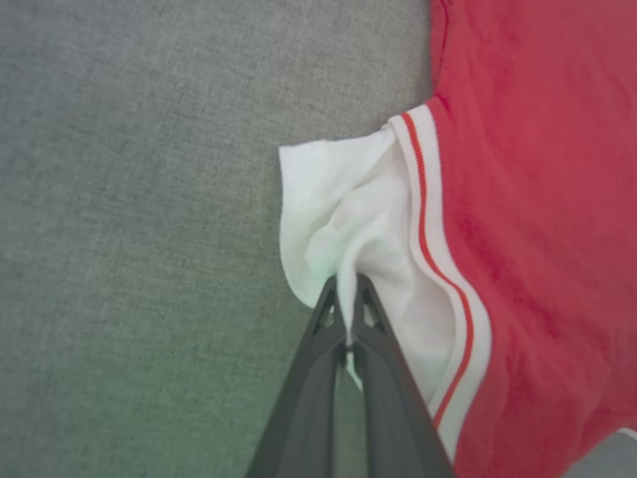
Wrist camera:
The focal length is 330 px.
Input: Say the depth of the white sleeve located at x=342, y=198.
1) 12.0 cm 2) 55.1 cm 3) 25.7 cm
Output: 1)
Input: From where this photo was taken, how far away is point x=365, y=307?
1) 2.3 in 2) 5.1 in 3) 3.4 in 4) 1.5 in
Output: 3)
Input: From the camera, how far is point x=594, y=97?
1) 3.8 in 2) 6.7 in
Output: 2)
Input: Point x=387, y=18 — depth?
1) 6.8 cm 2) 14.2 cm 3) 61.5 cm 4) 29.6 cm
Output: 2)
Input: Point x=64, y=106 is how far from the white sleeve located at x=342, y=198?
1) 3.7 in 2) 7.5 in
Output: 1)
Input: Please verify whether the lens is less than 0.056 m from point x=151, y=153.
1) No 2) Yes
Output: 1)
